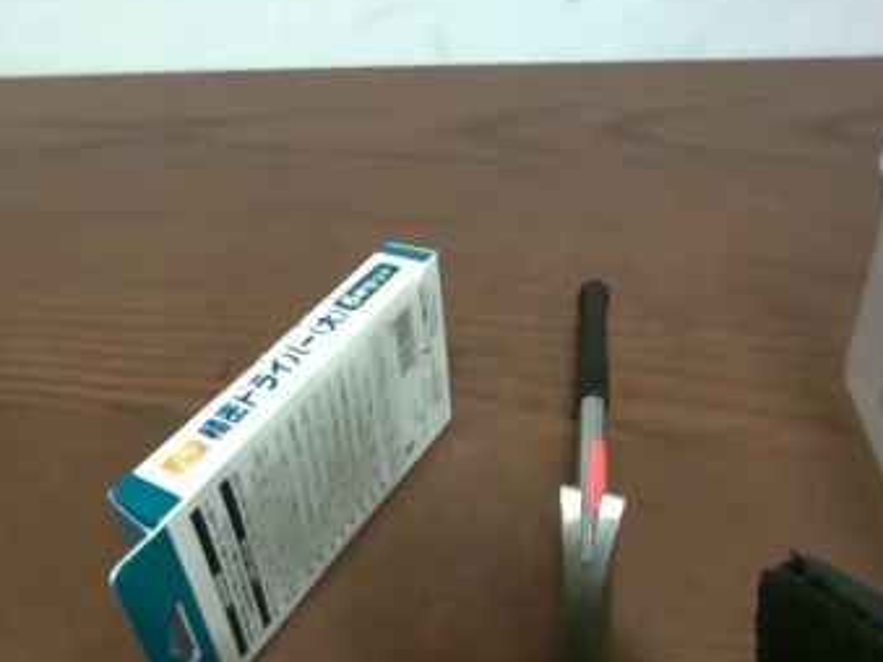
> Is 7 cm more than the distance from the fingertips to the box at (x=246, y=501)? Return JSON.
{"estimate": false}
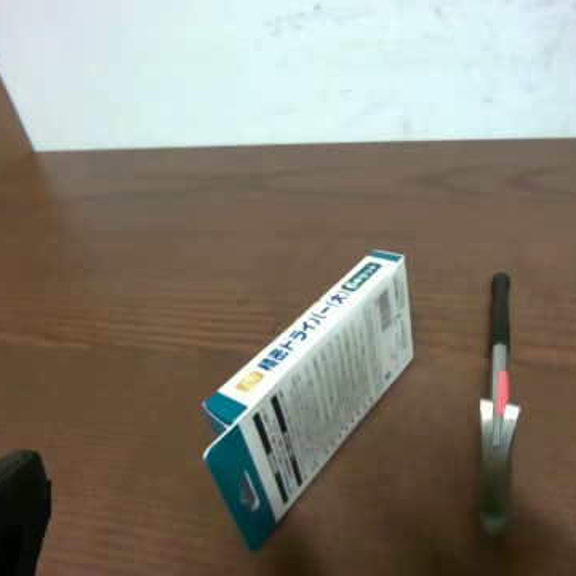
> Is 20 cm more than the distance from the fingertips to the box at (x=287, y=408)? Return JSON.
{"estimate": true}
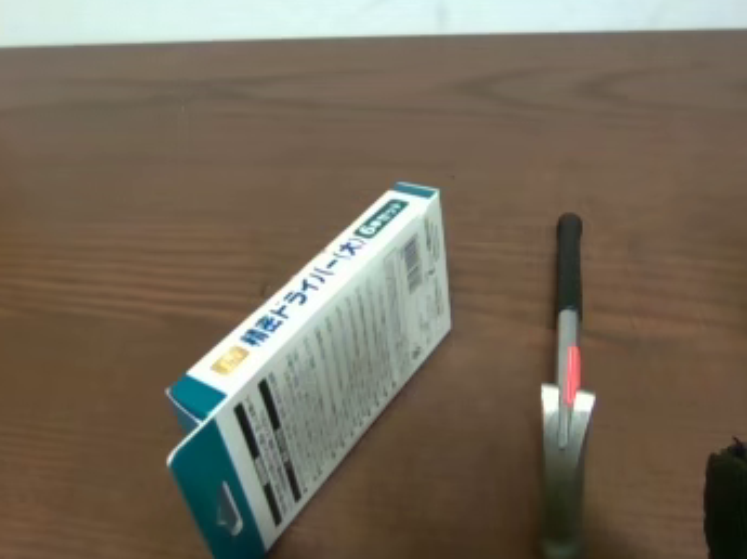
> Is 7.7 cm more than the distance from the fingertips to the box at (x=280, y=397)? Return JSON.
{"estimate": false}
